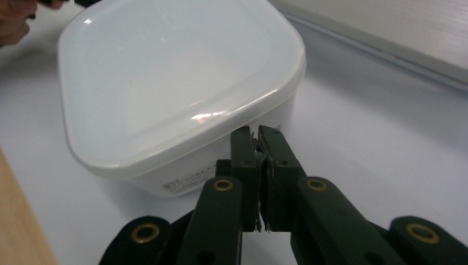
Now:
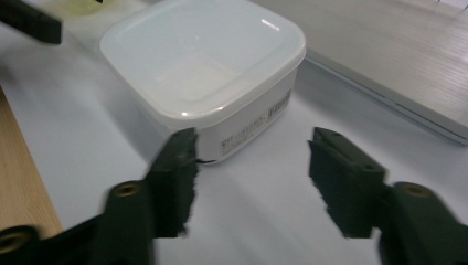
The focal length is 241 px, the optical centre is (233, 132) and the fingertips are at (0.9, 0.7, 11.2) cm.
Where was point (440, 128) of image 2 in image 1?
[450, 80]
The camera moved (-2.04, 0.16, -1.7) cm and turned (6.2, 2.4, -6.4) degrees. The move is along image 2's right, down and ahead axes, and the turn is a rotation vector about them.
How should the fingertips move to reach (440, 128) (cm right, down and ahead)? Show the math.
Match in image 1: (450, 80)
Lens distortion: small
Corrected for the turn = (450, 80) rotated by (-6.2, -2.4, 6.4) degrees = (433, 131)
Disparity in x = 433 - 440 = -7 px, too small to triangulate
Depth by eye: about 17.7 cm
Right of the camera: about 15.4 cm
Down from the camera: about -0.3 cm
From the fingertips = (right, down, depth) - fingertips = (15.4, -0.3, 17.7) - (0.9, 0.7, 11.2) = (14.5, -1.0, 6.5) cm
If I closed now, would that point be between the fingertips? no
